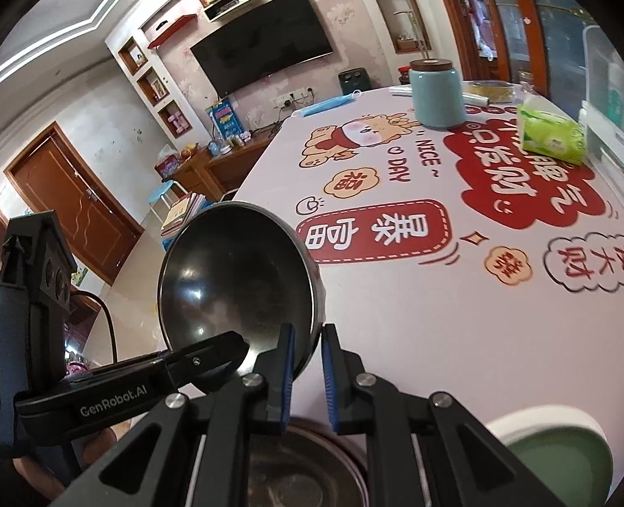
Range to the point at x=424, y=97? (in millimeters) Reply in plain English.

The z-distance from the camera to the point at x=424, y=97 is 383 millimeters.

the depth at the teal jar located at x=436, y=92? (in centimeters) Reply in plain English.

The distance from the camera to the teal jar located at x=436, y=92 is 35.7 centimeters.

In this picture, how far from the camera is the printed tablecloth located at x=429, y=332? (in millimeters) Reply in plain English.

The printed tablecloth located at x=429, y=332 has a depth from the camera of 205 millimeters.

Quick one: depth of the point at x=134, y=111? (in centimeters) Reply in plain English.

The distance between the lens and the point at x=134, y=111 is 257.3 centimeters.

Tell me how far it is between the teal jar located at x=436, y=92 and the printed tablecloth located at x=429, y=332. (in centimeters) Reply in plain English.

The direct distance between the teal jar located at x=436, y=92 and the printed tablecloth located at x=429, y=332 works out to 42.1 centimeters.

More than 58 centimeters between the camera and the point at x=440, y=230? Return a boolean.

false

